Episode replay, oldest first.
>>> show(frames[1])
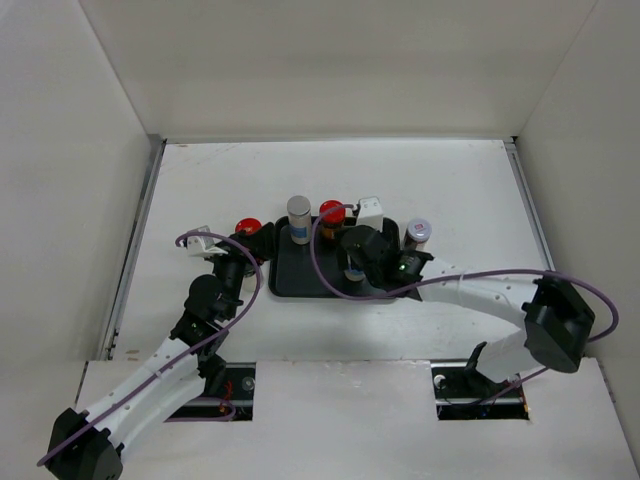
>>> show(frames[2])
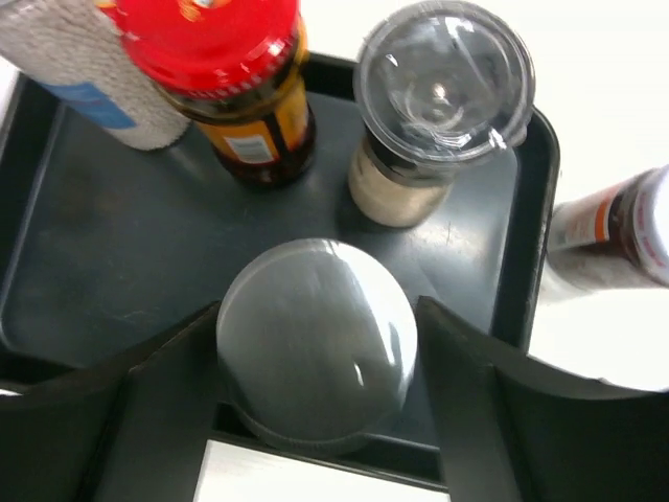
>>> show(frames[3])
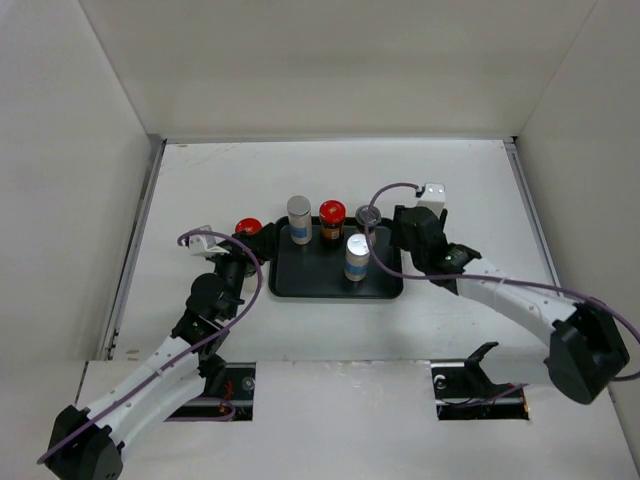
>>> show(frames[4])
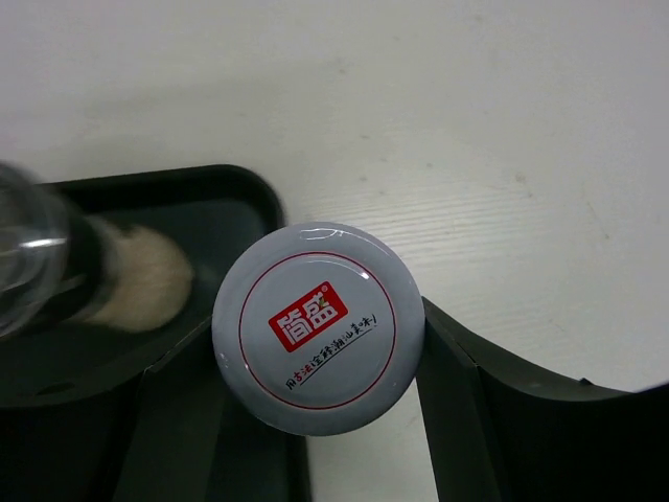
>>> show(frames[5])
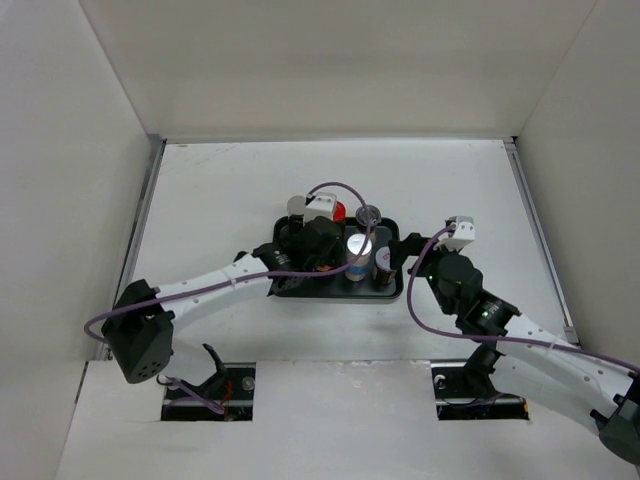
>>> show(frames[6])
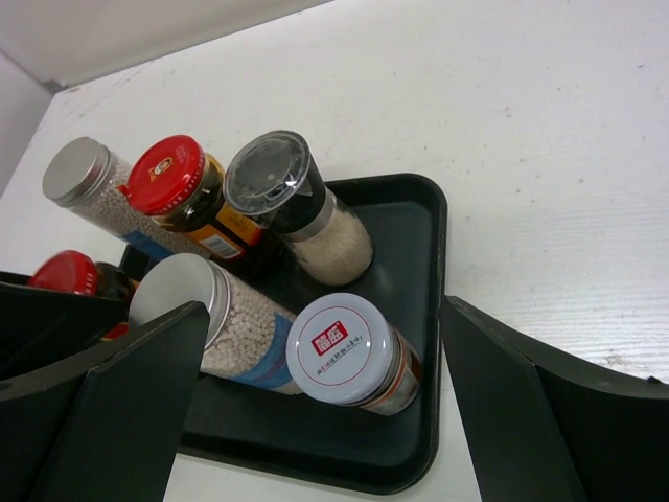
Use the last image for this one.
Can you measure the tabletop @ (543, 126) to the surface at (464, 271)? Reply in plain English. Measured in 3D, the distance from the tabletop @ (543, 126) to the surface at (464, 271) is 0.146 metres.
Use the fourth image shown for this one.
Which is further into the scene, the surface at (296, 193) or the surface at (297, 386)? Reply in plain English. Given the surface at (296, 193) and the surface at (297, 386), the farther one from the lens is the surface at (296, 193).
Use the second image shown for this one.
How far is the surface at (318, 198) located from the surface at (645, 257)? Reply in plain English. The 3D distance between the surface at (318, 198) and the surface at (645, 257) comes to 0.180 metres.
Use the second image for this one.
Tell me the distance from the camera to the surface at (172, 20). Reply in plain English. The surface at (172, 20) lies at roughly 0.140 metres from the camera.
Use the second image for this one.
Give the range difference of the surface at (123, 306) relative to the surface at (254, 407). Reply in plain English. Behind the surface at (254, 407), at a greater camera distance, sits the surface at (123, 306), by 0.152 metres.
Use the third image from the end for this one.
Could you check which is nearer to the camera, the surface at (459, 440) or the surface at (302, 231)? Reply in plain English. Of the two, the surface at (459, 440) and the surface at (302, 231), the one nearest the camera is the surface at (459, 440).
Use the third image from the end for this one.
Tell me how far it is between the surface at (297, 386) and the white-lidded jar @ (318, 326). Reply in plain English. Straight-line distance, the surface at (297, 386) to the white-lidded jar @ (318, 326): 0.018 metres.
